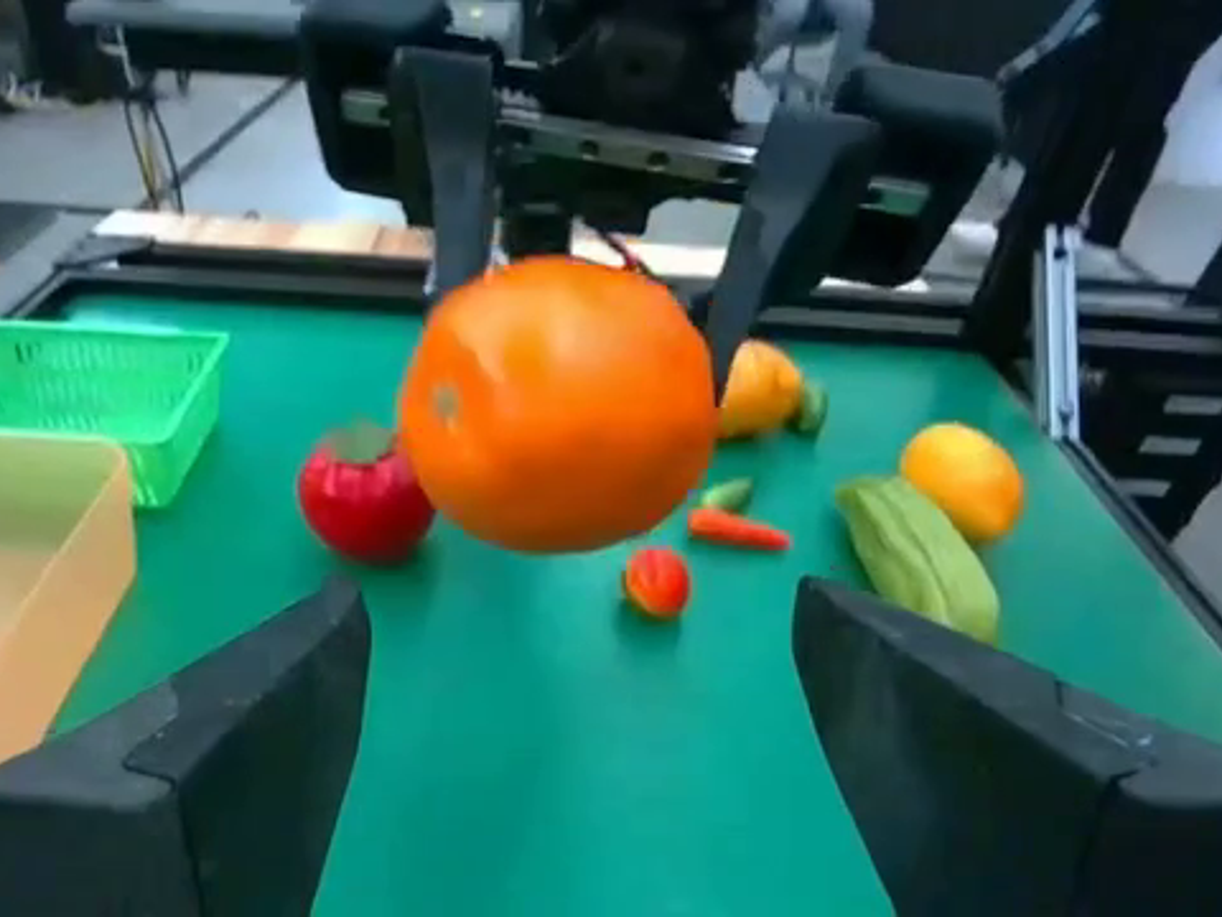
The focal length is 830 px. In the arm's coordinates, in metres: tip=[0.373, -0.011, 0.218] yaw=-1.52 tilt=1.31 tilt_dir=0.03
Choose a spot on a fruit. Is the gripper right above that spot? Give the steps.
Fruit: pixel (556, 406)
Going straight down, the gripper lands: below the picture
Gap right in the picture ≈ -0.001 m
Gap up in the picture ≈ 0.062 m
Picture right, in the arm's axes = (cos(yaw), sin(yaw)) = (cos(-1.52), sin(-1.52)) = (0.051, -0.999)
Picture up, in the arm's axes = (-sin(yaw), cos(yaw)) = (0.999, 0.051)
Move = gap right · picture right + gap up · picture up = -0.001 · (0.051, -0.999) + 0.062 · (0.999, 0.051) = (0.062, 0.004) m
Goal = tip + move = (0.373, -0.011) + (0.062, 0.004) = (0.435, -0.007) m
Distance to move = √(0.062² + 0.004²) = 0.062 m
Lined up (within 0.02 m)? 0.062 ≥ 0.02, so no
